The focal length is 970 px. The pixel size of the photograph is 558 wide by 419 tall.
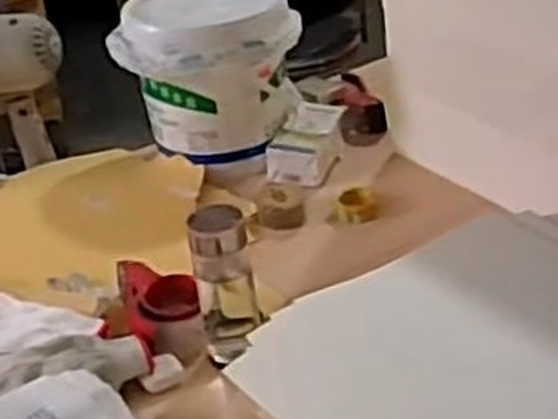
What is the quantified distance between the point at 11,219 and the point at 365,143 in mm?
545

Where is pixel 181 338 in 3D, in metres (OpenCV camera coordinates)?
(-0.110, 0.146, 1.107)

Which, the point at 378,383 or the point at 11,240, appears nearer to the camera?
the point at 378,383

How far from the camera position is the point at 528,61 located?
1219mm

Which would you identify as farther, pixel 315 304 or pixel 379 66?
pixel 379 66

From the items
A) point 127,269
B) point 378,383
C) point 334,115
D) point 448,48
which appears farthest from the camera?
point 334,115

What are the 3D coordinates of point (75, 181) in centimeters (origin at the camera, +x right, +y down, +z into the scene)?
(-28.8, -4.0, 139.9)

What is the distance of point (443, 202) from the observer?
134.6 cm

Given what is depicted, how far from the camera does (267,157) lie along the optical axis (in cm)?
143.2

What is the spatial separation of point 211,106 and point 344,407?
629 millimetres

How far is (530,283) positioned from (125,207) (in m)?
0.627

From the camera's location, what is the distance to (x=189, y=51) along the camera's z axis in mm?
1366

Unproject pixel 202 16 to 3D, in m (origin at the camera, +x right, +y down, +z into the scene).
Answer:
(-0.111, -0.279, 1.421)

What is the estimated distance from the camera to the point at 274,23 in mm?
1410

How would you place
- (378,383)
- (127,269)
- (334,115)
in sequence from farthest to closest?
(334,115)
(127,269)
(378,383)

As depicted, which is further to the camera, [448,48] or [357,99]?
[357,99]

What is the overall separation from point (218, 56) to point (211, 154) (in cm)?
15.8

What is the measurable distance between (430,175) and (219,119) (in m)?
0.322

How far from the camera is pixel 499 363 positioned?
2.918ft

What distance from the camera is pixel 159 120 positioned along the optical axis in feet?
4.727

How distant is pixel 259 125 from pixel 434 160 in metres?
0.266

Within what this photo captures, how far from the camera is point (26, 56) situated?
1.469 metres

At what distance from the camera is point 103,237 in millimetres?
1315
